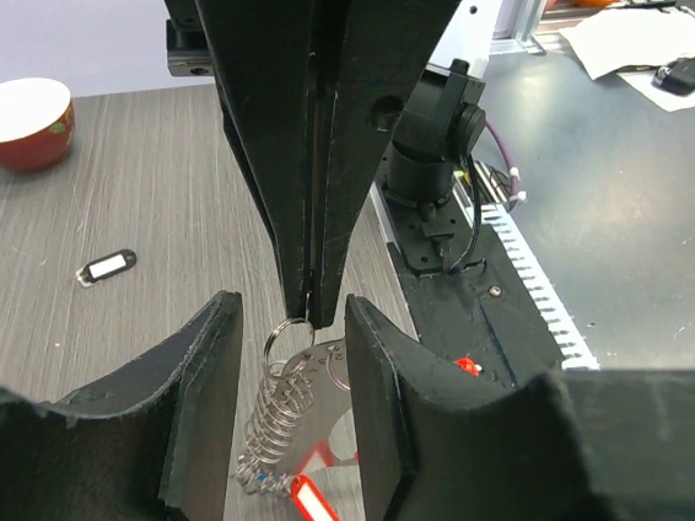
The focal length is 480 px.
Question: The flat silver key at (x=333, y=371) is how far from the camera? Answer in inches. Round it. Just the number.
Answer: 7

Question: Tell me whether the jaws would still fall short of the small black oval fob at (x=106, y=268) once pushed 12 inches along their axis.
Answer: no

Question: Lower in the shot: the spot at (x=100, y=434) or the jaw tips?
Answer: the spot at (x=100, y=434)

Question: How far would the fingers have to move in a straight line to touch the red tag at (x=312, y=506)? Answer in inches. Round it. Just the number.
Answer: 8

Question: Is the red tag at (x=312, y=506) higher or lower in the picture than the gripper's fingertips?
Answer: lower

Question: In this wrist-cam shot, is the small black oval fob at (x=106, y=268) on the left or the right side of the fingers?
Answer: left

